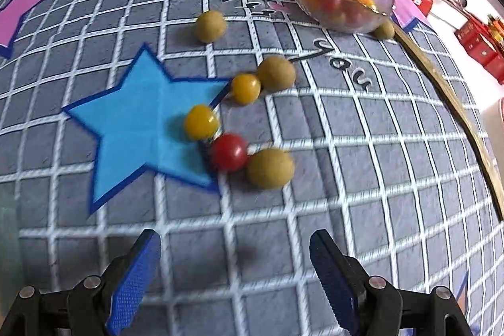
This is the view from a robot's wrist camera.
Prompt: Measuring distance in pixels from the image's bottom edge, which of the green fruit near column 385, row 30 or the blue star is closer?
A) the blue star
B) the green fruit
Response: A) the blue star

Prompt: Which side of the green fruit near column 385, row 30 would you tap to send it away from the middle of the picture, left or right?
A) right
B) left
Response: B) left

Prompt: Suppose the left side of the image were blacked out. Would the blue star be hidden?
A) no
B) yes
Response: B) yes

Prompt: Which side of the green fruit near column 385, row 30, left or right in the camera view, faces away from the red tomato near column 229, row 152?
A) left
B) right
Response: B) right

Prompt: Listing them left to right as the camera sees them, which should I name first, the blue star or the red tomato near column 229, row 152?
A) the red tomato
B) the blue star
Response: B) the blue star

